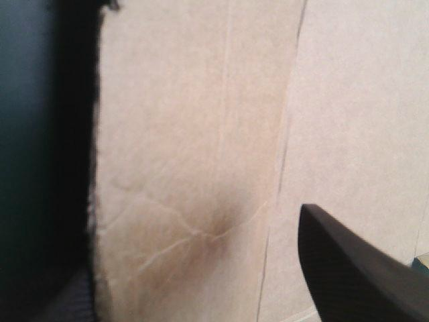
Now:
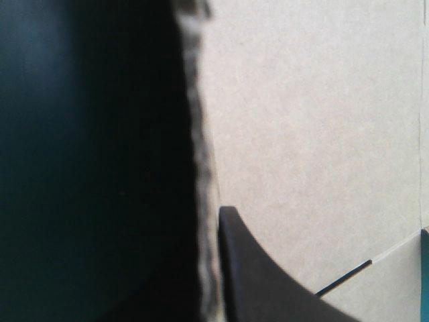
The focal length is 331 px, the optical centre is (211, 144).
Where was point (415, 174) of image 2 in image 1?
[424, 196]
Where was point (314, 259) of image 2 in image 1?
hidden
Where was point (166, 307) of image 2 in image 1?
on the gripper
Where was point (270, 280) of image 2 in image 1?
on the gripper
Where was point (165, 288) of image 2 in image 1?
on the gripper
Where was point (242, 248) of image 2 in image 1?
on the gripper
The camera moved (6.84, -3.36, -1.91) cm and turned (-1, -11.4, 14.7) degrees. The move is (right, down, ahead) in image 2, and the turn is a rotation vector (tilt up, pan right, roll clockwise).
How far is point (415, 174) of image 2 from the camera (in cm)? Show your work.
Match in image 1: (424, 196)
Lens distortion: small
Corrected for the turn = (424, 196) rotated by (1, 11.4, -14.7) degrees = (539, 124)
Parallax in x = 539 − 415 = 124 px
Pixels from centre = 539 − 211 = 328 px
Depth = (focal length × move right − pixels from centre × move ahead) ÷ parallax = (331 × 6.84 − 328 × (-1.91)) ÷ 124 = (2264.04 − (-626.48)) ÷ 124 = 2890.52 ÷ 124 = 23.3 cm
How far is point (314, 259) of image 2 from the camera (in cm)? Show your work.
Match in image 1: hidden, so can't triangulate
Depth ≈ 20.6 cm
